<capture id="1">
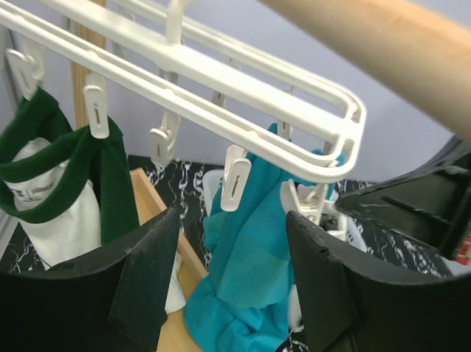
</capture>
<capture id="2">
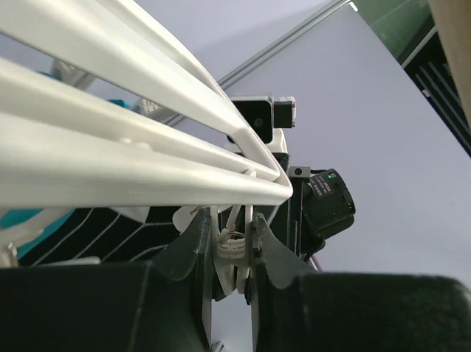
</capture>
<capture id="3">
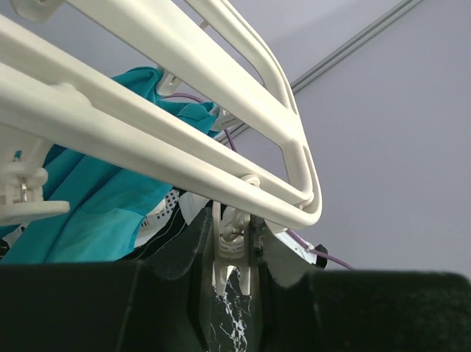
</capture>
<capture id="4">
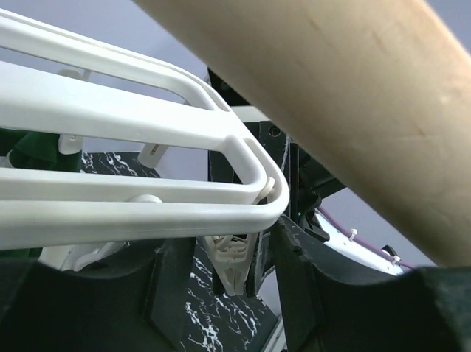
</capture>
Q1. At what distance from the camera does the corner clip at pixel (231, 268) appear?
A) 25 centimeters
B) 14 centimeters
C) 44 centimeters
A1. B

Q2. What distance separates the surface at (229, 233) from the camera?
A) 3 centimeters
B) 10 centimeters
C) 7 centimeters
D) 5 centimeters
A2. B

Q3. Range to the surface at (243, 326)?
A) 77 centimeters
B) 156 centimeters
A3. A

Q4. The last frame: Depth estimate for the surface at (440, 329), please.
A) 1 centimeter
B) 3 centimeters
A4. B

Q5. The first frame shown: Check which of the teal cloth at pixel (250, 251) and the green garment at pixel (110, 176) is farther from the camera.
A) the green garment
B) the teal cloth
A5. B

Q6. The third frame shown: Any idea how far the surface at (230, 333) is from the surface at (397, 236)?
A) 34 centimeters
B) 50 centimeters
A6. B

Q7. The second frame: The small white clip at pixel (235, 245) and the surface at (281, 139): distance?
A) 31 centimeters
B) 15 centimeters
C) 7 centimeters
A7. B

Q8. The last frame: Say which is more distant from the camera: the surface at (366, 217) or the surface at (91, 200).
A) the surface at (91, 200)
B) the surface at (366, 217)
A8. B

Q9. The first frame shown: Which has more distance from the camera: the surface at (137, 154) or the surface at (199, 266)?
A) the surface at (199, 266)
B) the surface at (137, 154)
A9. B

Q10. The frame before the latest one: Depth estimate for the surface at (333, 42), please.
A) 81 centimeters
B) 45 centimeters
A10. A

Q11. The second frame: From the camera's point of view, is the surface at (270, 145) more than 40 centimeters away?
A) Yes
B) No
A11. B

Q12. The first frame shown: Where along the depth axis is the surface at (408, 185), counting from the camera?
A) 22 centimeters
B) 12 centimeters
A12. A

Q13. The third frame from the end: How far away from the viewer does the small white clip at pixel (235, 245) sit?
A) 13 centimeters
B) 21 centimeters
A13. A

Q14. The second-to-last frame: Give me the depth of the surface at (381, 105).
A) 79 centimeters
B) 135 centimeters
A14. A

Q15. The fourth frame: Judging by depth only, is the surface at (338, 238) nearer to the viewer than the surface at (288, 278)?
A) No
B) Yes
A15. A

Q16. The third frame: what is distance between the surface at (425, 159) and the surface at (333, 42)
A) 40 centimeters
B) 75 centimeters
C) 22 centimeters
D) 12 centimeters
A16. A

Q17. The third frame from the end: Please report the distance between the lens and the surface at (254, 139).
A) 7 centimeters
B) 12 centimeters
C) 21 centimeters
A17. B

